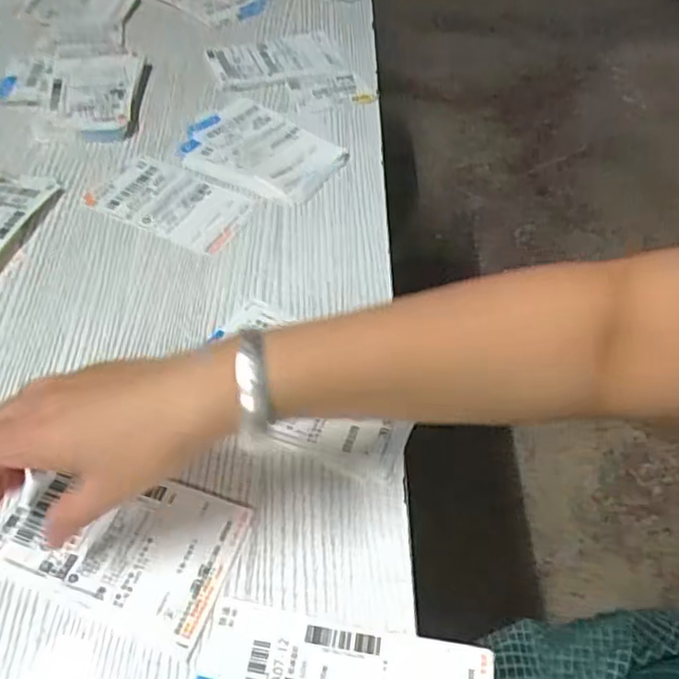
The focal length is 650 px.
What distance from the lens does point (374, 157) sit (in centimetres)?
57.7

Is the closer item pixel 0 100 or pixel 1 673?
pixel 1 673

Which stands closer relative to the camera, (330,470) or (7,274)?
(330,470)

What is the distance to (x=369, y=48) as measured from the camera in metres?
0.69

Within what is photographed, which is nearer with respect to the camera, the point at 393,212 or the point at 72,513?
the point at 72,513

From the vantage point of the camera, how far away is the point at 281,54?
2.181 feet

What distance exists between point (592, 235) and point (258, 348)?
1.36 m

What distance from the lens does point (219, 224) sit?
0.52m

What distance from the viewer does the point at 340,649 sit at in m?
0.32

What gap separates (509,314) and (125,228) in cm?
33.4

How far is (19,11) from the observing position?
2.362 feet

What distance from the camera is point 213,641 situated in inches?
12.76

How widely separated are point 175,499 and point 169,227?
23.3cm

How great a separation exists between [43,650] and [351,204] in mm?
378

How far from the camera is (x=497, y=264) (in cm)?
148.8

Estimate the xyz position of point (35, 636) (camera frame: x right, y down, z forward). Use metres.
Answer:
(-0.152, 0.148, 0.324)

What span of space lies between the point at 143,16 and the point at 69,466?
1.945 ft

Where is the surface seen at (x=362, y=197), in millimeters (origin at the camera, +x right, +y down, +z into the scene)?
(19, -119, 545)

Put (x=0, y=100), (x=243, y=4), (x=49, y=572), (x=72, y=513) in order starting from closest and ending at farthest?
(x=72, y=513) < (x=49, y=572) < (x=0, y=100) < (x=243, y=4)

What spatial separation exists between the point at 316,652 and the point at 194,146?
42.6 cm

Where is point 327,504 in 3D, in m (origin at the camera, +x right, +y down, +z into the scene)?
(-0.007, 0.095, 0.374)

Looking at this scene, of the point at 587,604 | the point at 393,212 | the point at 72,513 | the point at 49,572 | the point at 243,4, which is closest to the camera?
the point at 72,513

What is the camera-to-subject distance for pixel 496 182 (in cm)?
156.6
